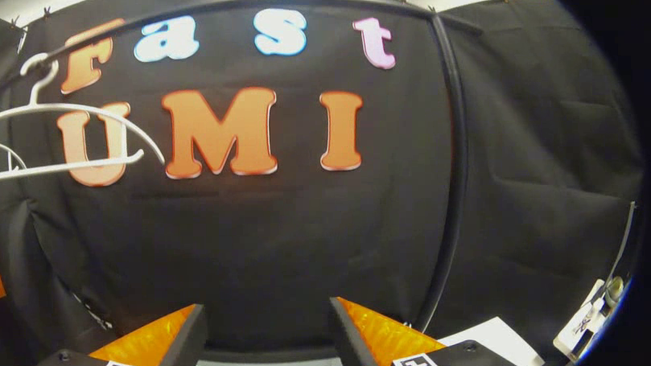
how much further back is the point at 412,156 compared to the point at 127,83
Reply in plain English.
=> 17.1 inches behind.
how much further back is the point at 456,212 compared to the point at 59,218
Reply in plain English.
=> 21.1 inches behind.
how much further back is the point at 465,298 compared to the point at 294,318
Reply in plain English.
=> 10.5 inches behind.
Depth to the point at 401,128, please. Reply in plain English.
=> That's 39.2 inches.
